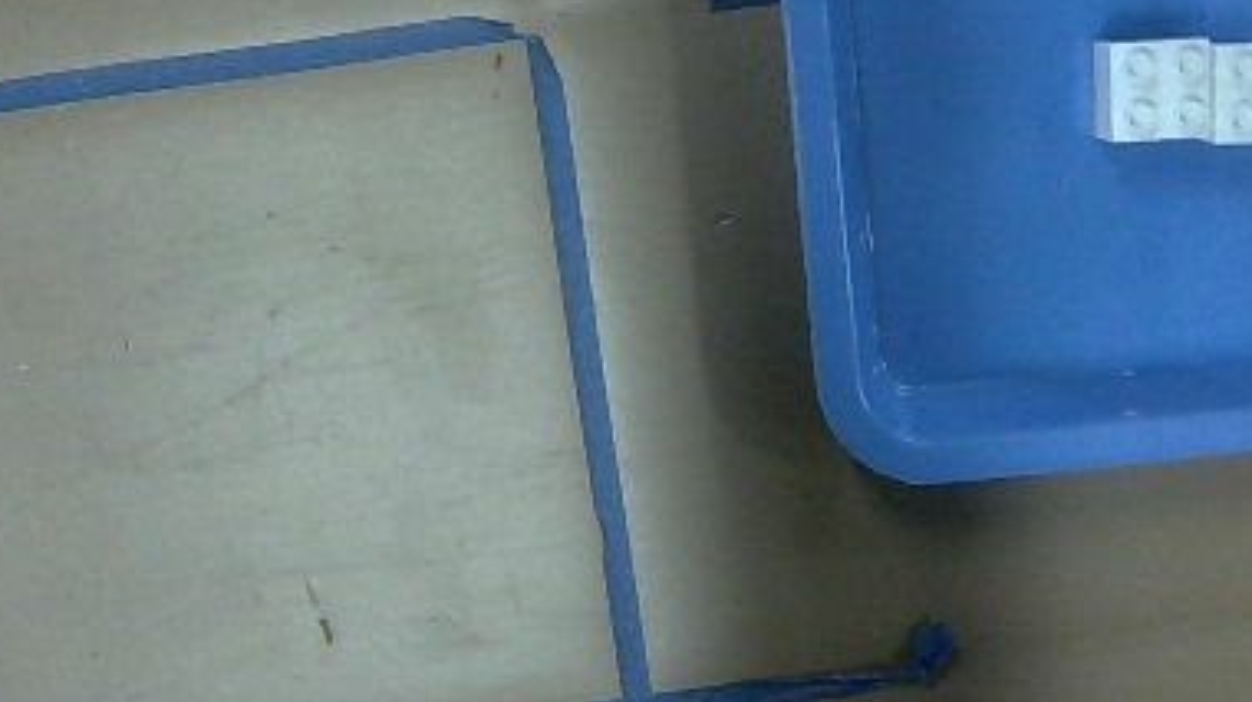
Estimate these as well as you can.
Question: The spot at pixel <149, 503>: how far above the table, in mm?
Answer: Its height is 0 millimetres.

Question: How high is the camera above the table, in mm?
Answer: The camera is at 503 millimetres.

